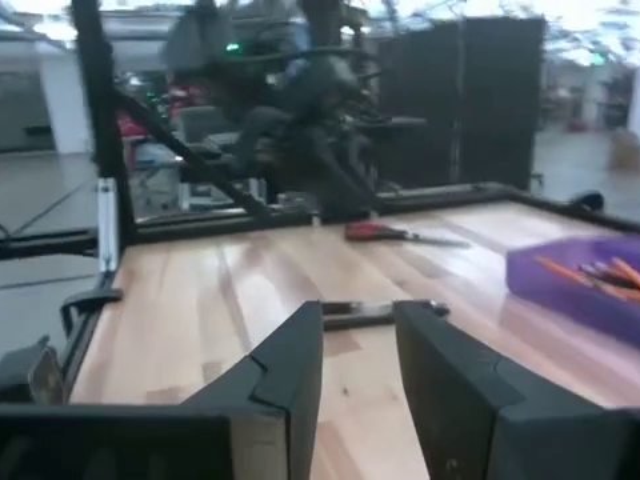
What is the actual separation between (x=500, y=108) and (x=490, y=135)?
21.8 centimetres

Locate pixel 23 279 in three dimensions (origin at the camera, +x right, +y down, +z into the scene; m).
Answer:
(-1.879, 0.249, 2.711)

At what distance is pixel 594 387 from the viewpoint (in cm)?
31.7

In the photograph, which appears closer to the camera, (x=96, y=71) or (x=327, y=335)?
(x=327, y=335)

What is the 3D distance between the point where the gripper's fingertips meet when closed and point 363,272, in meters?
0.441

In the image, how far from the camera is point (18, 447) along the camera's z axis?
3.5cm

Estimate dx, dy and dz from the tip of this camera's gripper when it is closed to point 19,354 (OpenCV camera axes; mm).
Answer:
(-209, 57, 174)

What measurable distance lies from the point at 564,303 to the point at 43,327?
233.7 cm

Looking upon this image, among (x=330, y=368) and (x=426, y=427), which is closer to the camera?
(x=426, y=427)

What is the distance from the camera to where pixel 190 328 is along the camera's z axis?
16.60 inches

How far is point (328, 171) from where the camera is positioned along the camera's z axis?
40.4 cm

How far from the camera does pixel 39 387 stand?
0.886 feet

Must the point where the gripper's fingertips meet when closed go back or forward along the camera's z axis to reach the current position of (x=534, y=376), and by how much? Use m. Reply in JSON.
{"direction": "back", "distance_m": 0.042}

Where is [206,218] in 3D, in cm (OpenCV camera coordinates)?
(-19.7, -3.8, 74.8)

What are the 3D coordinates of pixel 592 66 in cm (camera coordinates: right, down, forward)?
(289.4, -184.8, 458.3)

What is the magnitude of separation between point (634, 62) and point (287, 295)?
560.9 centimetres

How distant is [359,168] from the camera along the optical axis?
43.1 cm

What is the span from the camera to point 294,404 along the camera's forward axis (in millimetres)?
59

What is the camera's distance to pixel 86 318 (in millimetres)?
452

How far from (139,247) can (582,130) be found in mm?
5350

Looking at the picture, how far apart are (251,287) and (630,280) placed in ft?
1.328

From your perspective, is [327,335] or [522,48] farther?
[522,48]

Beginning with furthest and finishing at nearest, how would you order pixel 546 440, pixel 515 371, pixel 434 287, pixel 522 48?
pixel 522 48 > pixel 434 287 > pixel 515 371 > pixel 546 440

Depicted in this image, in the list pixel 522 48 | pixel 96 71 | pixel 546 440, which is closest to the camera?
pixel 546 440

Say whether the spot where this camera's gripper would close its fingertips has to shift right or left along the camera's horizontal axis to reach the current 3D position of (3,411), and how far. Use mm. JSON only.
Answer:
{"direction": "left", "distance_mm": 36}

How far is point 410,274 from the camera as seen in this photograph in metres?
0.538

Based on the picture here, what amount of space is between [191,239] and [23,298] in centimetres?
230.0
